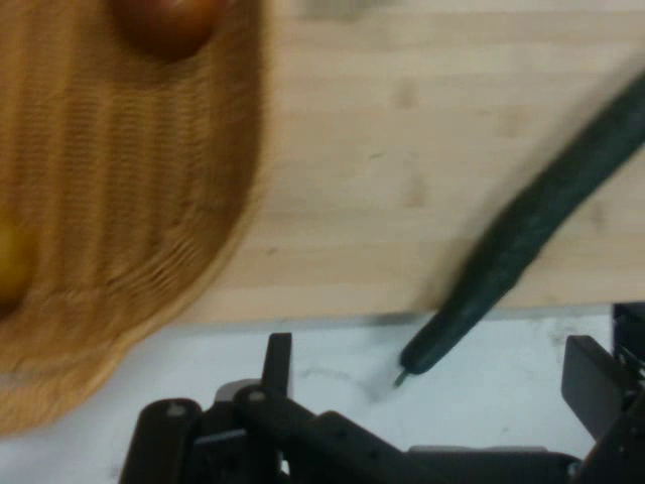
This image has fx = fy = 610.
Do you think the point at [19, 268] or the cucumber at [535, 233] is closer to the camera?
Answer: point at [19, 268]
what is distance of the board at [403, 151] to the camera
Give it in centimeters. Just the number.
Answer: 42.2
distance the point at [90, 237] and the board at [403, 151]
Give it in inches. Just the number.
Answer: 8.4
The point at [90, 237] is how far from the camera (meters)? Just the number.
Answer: 0.381
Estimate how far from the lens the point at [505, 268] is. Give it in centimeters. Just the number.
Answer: 38.5
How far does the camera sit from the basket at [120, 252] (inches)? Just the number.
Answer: 15.0
